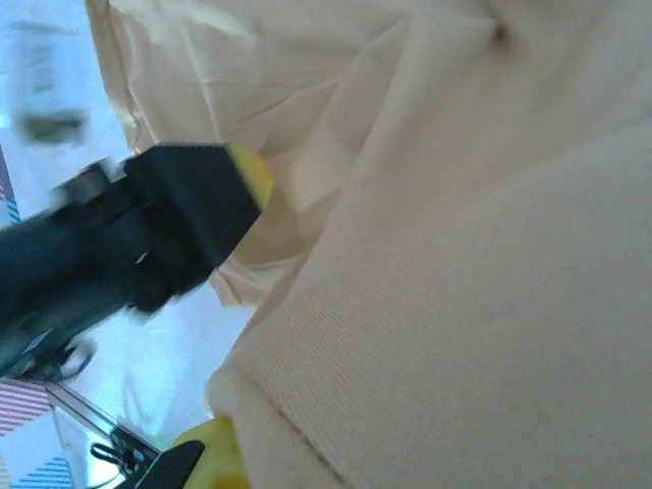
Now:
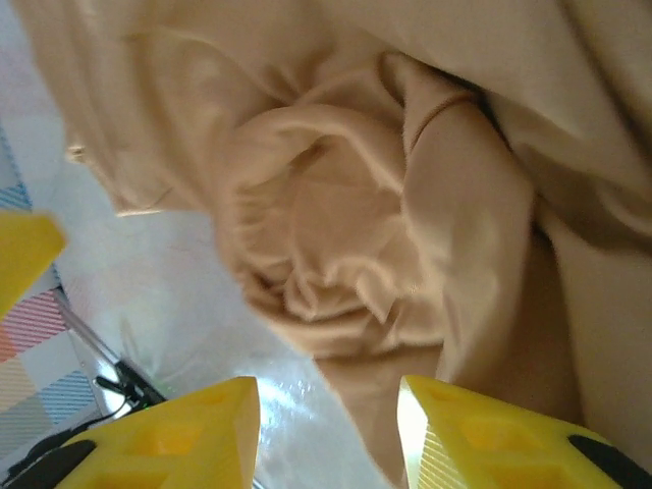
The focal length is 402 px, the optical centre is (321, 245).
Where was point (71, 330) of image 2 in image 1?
[59, 408]
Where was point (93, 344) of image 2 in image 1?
[84, 418]
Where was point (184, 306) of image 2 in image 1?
[203, 344]
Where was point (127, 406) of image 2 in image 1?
[122, 477]
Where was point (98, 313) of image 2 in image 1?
[97, 378]
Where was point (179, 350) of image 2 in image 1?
[192, 397]
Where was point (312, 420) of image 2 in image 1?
hidden
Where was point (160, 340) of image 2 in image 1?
[170, 391]
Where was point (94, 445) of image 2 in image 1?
on the gripper
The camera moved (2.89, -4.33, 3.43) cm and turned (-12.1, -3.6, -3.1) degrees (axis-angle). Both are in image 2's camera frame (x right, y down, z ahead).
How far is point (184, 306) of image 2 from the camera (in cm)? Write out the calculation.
In image 1: (203, 344)
Lens distortion: small
Without the rotation = (203, 344) rotated by (12.1, 3.6, 3.1) degrees = (230, 251)
Shift in y = 251 - 306 = -55 px
Pixels from centre = 251 - 245 = 6 px
Depth = (focal length × move down - pixels from centre × move ahead) / shift = (402 × (-4.33) - 6 × 3.43) / (-55) = (-1740.66 - 20.58) / (-55) = -1761.24 / (-55) = 32.0 cm
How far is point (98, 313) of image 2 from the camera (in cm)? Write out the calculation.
In image 1: (97, 378)
Lens distortion: small
Without the rotation = (97, 378) rotated by (12.1, 3.6, 3.1) degrees = (133, 276)
Shift in y = 276 - 313 = -37 px
Pixels from centre = 276 - 245 = 31 px
Depth = (focal length × move down - pixels from centre × move ahead) / shift = (402 × (-4.33) - 31 × 3.43) / (-37) = (-1740.66 - 106.33) / (-37) = -1846.99 / (-37) = 49.9 cm
